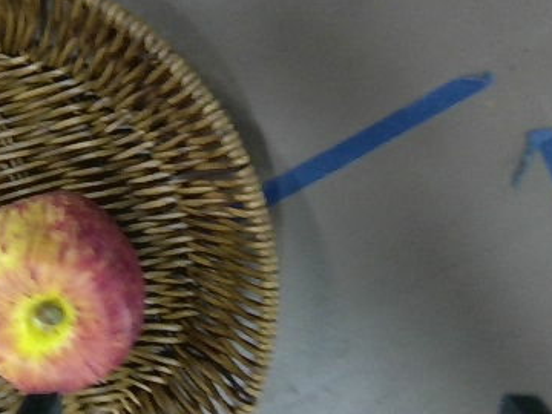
What's the distance from my viewpoint to the spot at (x=371, y=239)?
Roughly 31.6 cm from the viewpoint.

Estimate, in the real 3D scene, the distance from the spot at (x=71, y=216) to the spot at (x=305, y=285).
11.4 cm or so.

Estimate the camera's range to the spot at (x=305, y=285).
31.8 cm or so.

